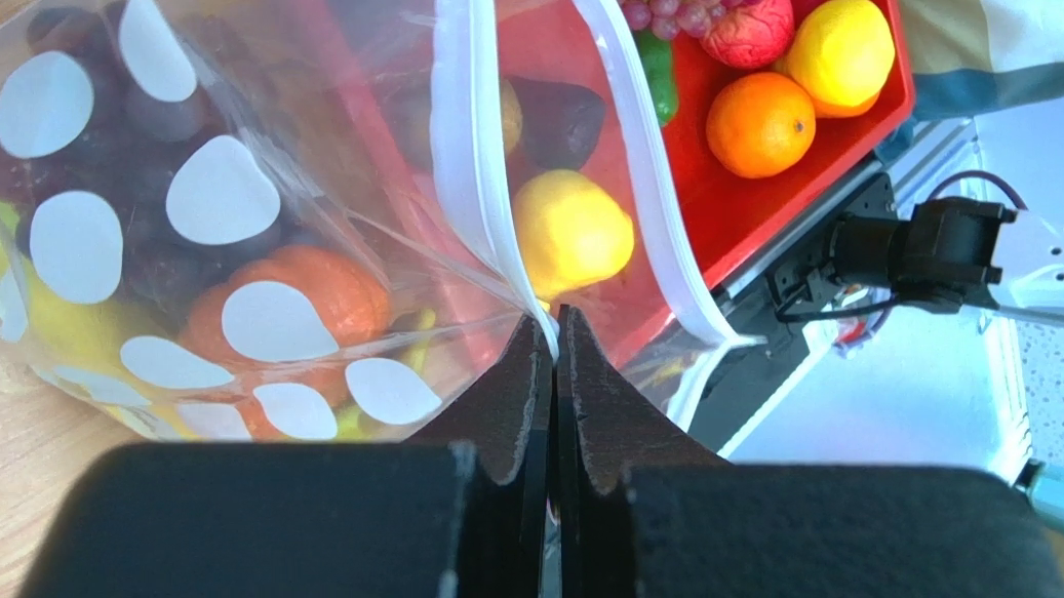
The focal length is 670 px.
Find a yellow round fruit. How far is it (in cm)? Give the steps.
Position in the image: (839, 58)
Opposite edges: (806, 17), (883, 85)
Span in pixels = √((883 - 806)² + (85 - 17)²) = 103 px
Actual span ≈ 6.9 cm
Depth = focal length × actual span / span in pixels = 670 × 6.9 / 103 = 44.9 cm
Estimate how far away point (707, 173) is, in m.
0.505
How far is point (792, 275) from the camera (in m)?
0.581
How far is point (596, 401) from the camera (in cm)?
9.2
